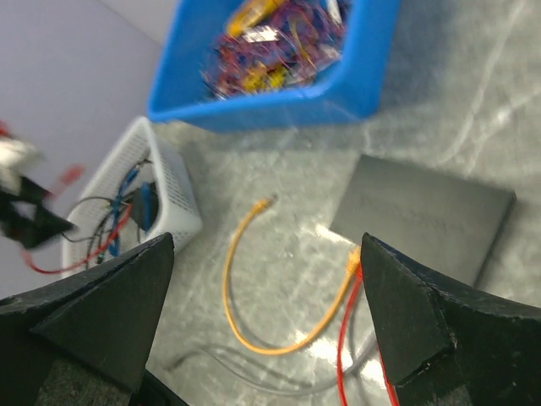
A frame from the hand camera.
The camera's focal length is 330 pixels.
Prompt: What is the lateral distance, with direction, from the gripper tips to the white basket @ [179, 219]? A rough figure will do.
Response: Centering the tool tip on the white basket @ [179, 219] calls for a sideways translation of 0.15 m left.

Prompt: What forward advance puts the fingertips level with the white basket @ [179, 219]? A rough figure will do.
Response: The white basket @ [179, 219] lies ahead of the gripper tips, along the gripper axis, by 0.23 m.

